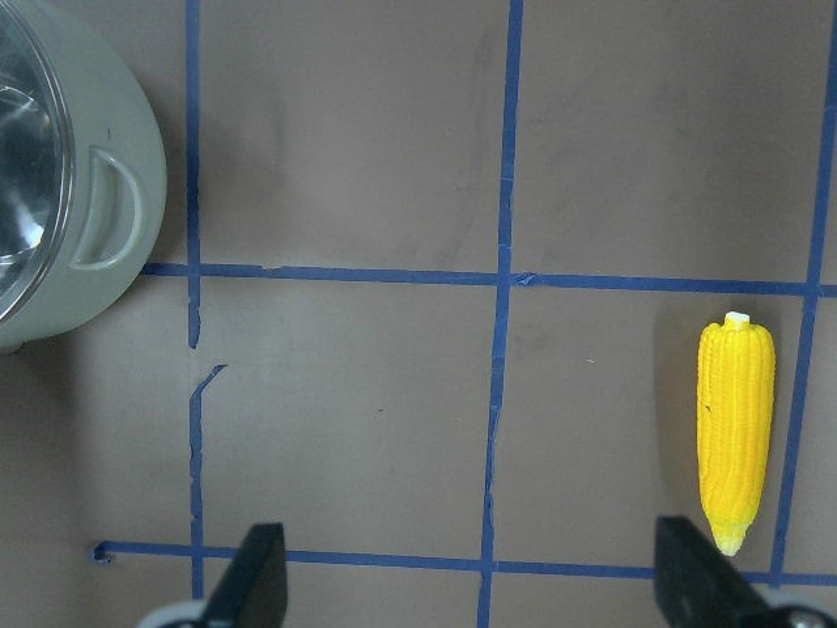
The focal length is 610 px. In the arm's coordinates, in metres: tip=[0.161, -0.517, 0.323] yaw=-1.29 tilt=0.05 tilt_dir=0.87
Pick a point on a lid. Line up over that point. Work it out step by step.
Lid: pixel (33, 118)
Going straight down, the gripper lands at: (451, 363)
Gap right in the picture ~ -0.287 m
Gap up in the picture ~ 0.185 m
Picture right, in the arm's axes = (cos(yaw), sin(yaw)) = (cos(-1.29), sin(-1.29)) = (0.277, -0.961)
Picture up, in the arm's axes = (-sin(yaw), cos(yaw)) = (0.961, 0.277)
Move = gap right * picture right + gap up * picture up = -0.287 * (0.277, -0.961) + 0.185 * (0.961, 0.277) = (0.098, 0.327) m
Target = tip + move = (0.161, -0.517) + (0.098, 0.327) = (0.259, -0.190) m
Length of the move = sqrt(0.098**2 + 0.327**2) = 0.341 m
Lined up before moving (within 0.02 m)? 0.341 >= 0.02, so no
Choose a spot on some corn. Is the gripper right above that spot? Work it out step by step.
Corn: pixel (736, 356)
Going straight down, the gripper lands at: (451, 363)
Gap right in the picture ~ 0.199 m
Gap up in the picture ~ 0.009 m
Picture right, in the arm's axes = (cos(yaw), sin(yaw)) = (cos(-1.29), sin(-1.29)) = (0.277, -0.961)
Picture up, in the arm's axes = (-sin(yaw), cos(yaw)) = (0.961, 0.277)
Move = gap right * picture right + gap up * picture up = 0.199 * (0.277, -0.961) + 0.009 * (0.961, 0.277) = (0.064, -0.189) m
Target = tip + move = (0.161, -0.517) + (0.064, -0.189) = (0.225, -0.706) m
Length of the move = sqrt(0.064**2 + (-0.189)**2) = 0.200 m
Lined up (within 0.02 m)? 0.200 >= 0.02, so no
